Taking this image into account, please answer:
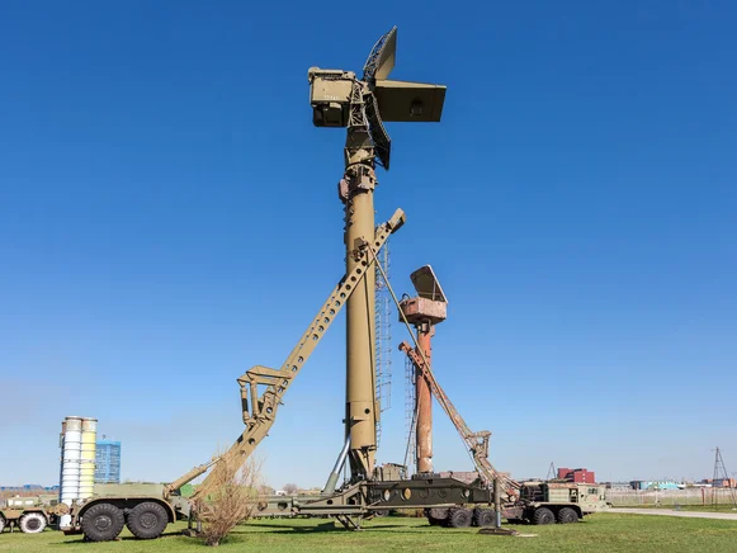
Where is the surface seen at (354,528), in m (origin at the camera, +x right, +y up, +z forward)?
(-0.56, -10.14, 28.03)

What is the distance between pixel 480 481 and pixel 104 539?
544 inches

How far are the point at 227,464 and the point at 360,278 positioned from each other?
10.8 m

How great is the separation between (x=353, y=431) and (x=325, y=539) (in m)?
8.63

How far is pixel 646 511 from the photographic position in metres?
45.2

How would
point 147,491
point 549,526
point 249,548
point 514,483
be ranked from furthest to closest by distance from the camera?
point 514,483, point 549,526, point 147,491, point 249,548

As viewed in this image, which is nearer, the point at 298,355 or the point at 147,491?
the point at 147,491

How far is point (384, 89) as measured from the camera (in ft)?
117

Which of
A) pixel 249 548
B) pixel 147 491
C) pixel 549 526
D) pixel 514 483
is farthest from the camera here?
pixel 514 483

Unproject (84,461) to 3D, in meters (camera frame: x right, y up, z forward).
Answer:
(-13.88, -9.01, 34.01)

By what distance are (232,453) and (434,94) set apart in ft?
67.3

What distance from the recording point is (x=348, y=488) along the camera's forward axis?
94.4 ft

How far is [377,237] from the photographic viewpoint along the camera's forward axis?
33.8 meters

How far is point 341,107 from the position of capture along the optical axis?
34.7 meters

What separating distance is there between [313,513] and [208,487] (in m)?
4.18

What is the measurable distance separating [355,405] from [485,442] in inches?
898

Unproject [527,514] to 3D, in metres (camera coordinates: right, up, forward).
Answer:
(7.52, -11.27, 32.99)

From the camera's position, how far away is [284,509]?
26848 millimetres

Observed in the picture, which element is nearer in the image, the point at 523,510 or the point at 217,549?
the point at 217,549

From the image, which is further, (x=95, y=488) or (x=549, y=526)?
(x=549, y=526)

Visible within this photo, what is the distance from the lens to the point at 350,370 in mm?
32564

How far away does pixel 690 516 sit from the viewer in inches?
1425

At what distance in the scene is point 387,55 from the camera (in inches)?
1394
